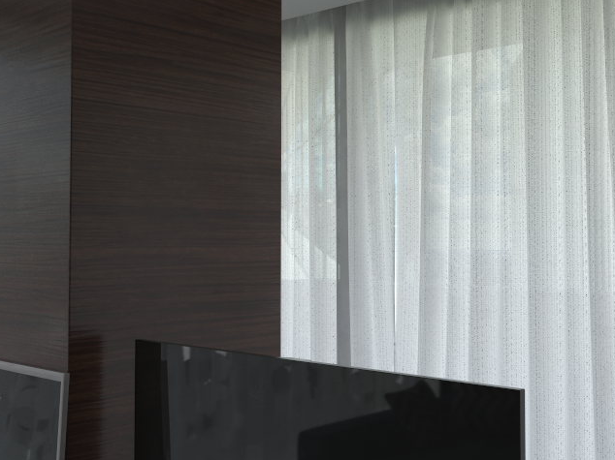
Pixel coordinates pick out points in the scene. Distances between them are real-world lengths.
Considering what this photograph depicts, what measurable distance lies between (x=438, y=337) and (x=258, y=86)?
1237mm

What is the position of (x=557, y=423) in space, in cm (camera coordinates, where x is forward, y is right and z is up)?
(302, 89, -69)

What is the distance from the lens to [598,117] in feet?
9.42

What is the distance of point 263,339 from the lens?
2.90 metres

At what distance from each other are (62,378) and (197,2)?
3.97ft

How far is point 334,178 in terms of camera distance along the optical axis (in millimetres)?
3817

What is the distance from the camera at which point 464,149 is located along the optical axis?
10.8ft

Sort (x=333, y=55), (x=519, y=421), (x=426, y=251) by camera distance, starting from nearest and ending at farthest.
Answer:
(x=519, y=421) < (x=426, y=251) < (x=333, y=55)

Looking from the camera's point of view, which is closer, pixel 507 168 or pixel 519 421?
pixel 519 421

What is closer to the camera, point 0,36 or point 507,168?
point 0,36

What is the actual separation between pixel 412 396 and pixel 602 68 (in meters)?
1.66

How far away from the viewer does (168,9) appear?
263 centimetres

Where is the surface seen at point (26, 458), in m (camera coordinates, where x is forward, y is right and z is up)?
(2.51, -0.79, -0.65)

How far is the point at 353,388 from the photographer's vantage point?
1.86m

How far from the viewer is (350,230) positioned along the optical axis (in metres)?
3.63

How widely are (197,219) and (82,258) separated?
0.41 m

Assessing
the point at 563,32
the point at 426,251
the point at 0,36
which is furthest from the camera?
the point at 426,251

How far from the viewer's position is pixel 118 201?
8.22ft

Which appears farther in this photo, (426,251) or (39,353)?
(426,251)

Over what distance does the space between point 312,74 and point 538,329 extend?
60.8 inches

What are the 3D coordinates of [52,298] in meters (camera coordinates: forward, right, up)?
(2.46, -0.71, -0.19)

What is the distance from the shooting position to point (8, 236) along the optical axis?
2.65 meters

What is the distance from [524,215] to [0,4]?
1918 millimetres
